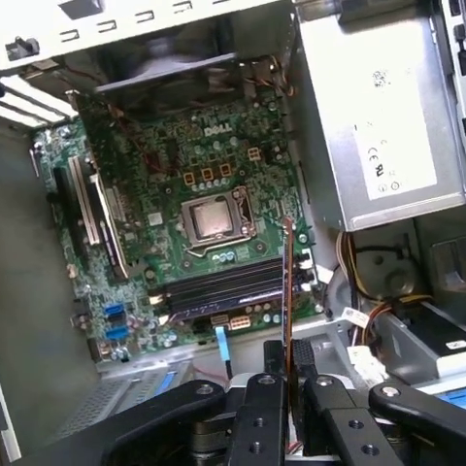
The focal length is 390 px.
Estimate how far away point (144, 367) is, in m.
0.40
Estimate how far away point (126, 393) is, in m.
0.35
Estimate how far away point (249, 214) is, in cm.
37.7
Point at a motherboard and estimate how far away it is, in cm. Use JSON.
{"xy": [172, 204], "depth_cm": 38.1}
